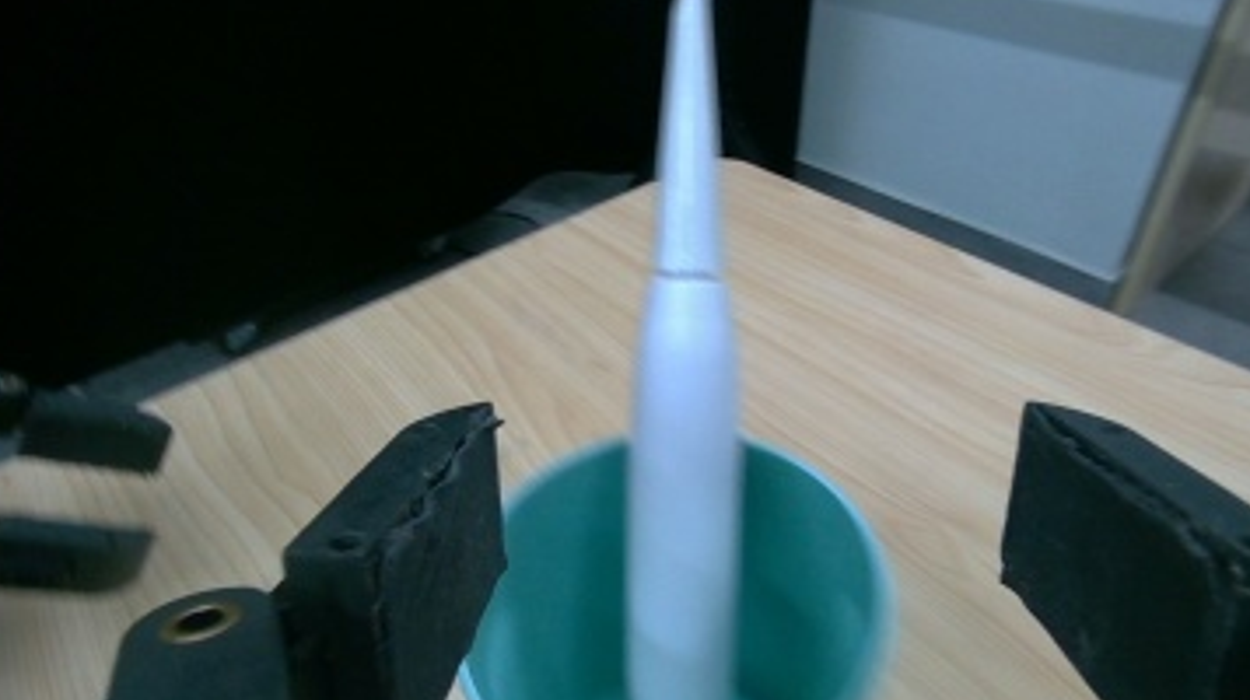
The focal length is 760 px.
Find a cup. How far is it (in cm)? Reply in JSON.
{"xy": [817, 610], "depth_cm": 18.7}
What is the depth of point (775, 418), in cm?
33.1
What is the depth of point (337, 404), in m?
0.352
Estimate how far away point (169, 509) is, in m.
0.308
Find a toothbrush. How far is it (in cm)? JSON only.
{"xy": [688, 442], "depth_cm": 15.7}
